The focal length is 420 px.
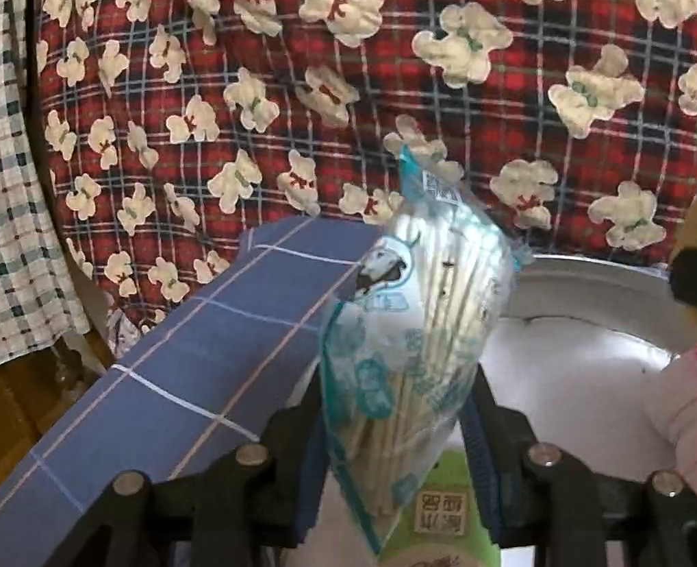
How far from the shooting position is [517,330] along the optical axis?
255mm

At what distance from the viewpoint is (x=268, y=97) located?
0.41 meters

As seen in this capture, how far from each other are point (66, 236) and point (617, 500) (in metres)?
0.77

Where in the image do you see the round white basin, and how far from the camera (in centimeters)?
[582, 343], 24.1 centimeters

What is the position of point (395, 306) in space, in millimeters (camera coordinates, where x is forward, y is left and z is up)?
(117, -13, -7)

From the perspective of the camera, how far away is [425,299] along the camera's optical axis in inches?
4.58

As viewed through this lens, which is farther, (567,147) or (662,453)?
(567,147)

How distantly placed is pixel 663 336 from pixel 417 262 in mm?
211

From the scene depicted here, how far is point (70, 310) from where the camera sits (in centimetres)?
64.8

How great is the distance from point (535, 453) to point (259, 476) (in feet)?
0.18

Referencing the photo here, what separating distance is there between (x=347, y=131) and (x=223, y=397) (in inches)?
10.54

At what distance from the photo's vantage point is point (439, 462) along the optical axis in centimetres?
16.3

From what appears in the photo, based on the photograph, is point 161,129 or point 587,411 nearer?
point 587,411

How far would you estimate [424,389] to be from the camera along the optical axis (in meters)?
0.11

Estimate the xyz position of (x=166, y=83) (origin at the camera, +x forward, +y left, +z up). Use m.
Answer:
(0.452, 0.238, 0.247)

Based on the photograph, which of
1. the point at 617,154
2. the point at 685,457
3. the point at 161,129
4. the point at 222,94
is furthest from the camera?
the point at 161,129

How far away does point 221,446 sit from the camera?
8.24 inches

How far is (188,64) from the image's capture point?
1.410ft
